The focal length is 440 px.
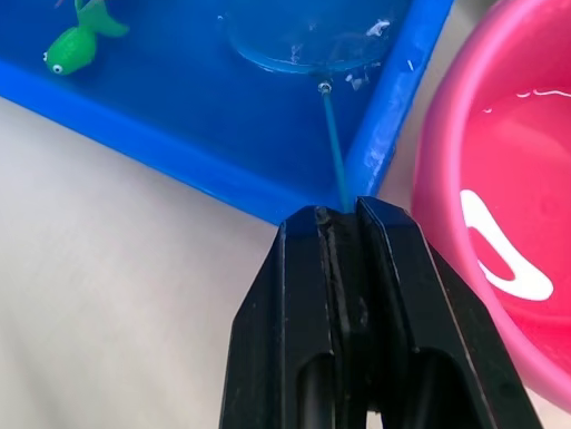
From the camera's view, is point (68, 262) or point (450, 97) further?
point (68, 262)

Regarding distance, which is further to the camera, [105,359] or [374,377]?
[105,359]

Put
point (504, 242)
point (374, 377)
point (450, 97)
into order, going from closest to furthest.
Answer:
1. point (374, 377)
2. point (450, 97)
3. point (504, 242)

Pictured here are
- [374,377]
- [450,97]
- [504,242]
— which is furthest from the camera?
[504,242]

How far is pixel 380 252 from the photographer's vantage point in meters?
0.068

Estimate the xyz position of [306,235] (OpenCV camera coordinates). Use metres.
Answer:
(0.004, 0.003, 0.072)

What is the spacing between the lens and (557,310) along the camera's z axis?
0.509 feet

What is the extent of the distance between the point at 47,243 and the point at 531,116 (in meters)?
0.222

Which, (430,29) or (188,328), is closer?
(430,29)

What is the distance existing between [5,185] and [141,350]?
108 millimetres

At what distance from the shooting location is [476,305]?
61mm

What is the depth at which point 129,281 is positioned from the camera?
8.05 inches

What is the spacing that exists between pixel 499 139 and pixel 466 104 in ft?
0.254

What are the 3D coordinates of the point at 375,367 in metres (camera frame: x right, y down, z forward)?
(0.013, 0.022, 0.064)

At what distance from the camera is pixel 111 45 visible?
0.650 feet

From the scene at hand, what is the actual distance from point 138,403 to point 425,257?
17.7cm

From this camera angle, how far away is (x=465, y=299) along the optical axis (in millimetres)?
62

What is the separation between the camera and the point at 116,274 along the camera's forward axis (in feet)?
0.675

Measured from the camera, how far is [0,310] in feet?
0.708

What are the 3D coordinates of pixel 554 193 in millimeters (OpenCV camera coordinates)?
(103, -8, 161)

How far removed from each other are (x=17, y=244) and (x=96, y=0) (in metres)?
0.121

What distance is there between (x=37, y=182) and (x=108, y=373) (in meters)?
0.098

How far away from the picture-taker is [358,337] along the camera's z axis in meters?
0.063
